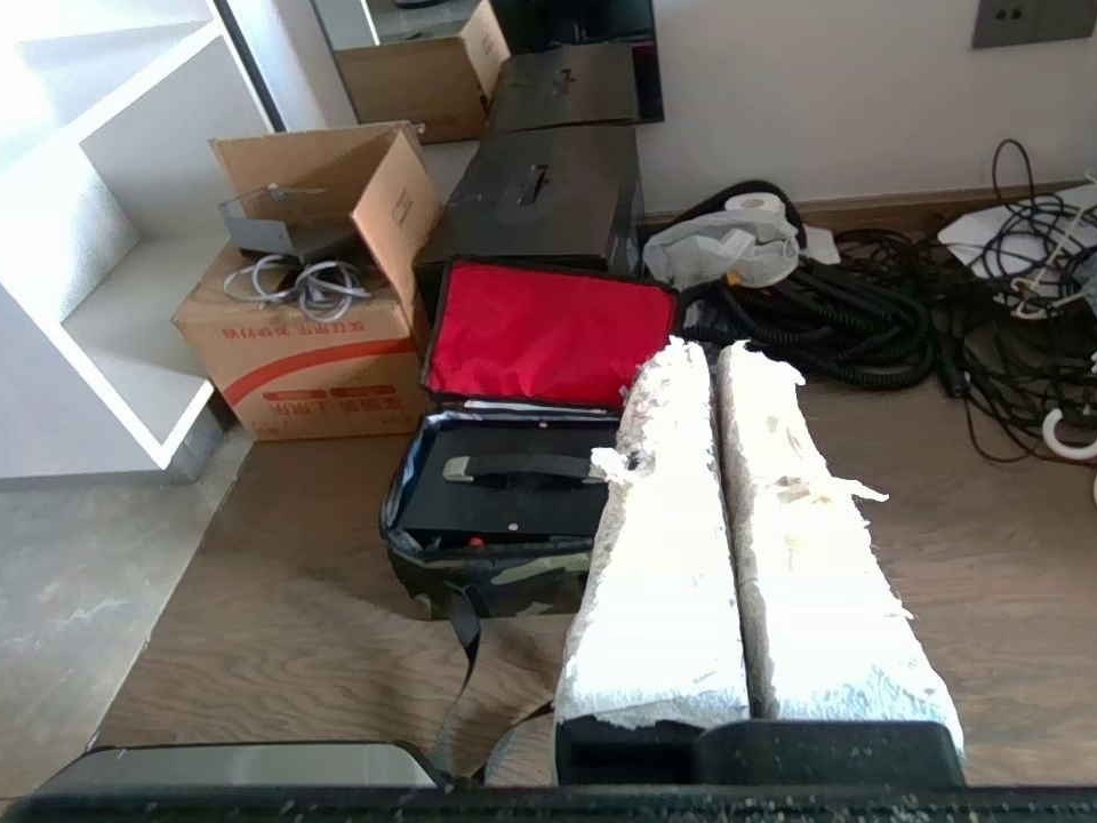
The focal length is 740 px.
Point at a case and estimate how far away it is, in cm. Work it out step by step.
Location: (550, 333)
Edges: (477, 615), (567, 270)
Apparent size = sqrt((567 - 477)^2 + (615 - 270)^2) = 357 px
Actual size: about 41.9 cm
Distance = focal length * actual size / apparent size = 740 * 41.9 / 357 = 86.9 cm
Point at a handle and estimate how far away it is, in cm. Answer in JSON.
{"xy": [566, 466], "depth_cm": 79.9}
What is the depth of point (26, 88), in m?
0.922
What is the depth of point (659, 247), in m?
1.158
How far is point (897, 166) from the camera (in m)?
1.257
